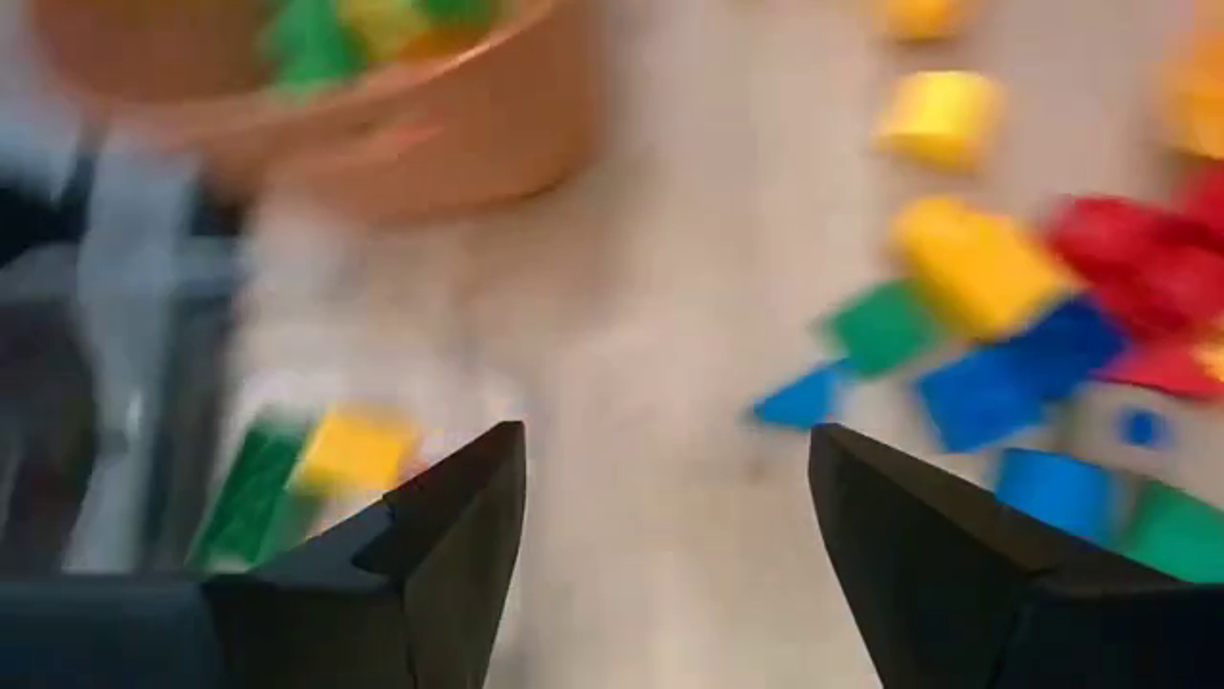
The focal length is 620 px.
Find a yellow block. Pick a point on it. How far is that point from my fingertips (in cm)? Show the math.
Where the fingertips would meet: pixel (674, 459), depth ≈ 11.0 cm
Yellow block: pixel (941, 123), depth ≈ 24.5 cm
Ahead = object depth - fingertip depth = 24.5 - 11.0 = 13.5 cm
Right of the fingertips ≈ 11.9 cm
Down from the fingertips ≈ -11.0 cm
Total distance = √(ahead² + right² + down²) = √(13.5² + 11.9² + (-11.0)²) = 21.1 cm
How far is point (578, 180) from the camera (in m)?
0.29
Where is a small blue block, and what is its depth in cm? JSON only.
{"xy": [1064, 490], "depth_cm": 21.4}
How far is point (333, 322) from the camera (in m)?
0.29
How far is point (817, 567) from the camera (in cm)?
24.1
